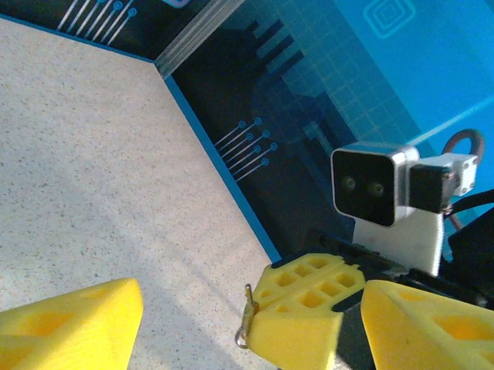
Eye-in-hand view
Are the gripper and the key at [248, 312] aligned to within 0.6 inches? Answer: Nope.
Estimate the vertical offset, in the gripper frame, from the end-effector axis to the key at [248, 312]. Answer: Down by 1.3 inches.
